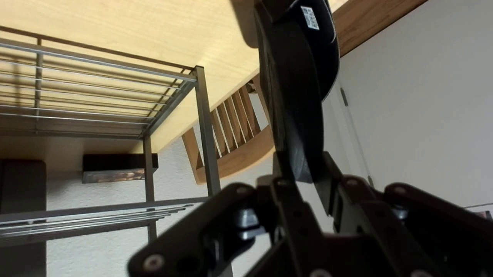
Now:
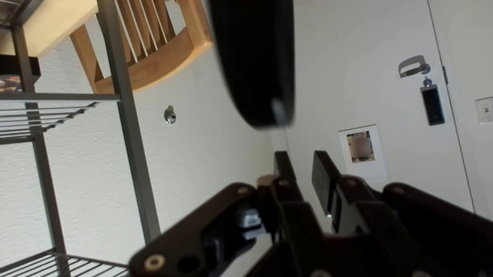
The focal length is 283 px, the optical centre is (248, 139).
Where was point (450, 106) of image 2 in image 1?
out of view
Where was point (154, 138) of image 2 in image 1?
hidden
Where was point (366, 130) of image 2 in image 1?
[486, 210]
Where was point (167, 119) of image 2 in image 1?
hidden
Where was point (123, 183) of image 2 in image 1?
hidden
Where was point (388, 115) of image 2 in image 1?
out of view
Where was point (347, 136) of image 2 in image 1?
hidden
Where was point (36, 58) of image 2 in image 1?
[156, 154]
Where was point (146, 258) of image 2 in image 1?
on the gripper
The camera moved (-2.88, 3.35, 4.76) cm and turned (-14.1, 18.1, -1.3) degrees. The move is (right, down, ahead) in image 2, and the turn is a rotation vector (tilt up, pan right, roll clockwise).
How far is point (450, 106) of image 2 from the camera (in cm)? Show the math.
Match in image 1: out of view, so can't triangulate
Depth by eye ≈ 187.8 cm
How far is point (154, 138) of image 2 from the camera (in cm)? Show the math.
Match in image 1: hidden, so can't triangulate
Depth by eye ≈ 129.3 cm
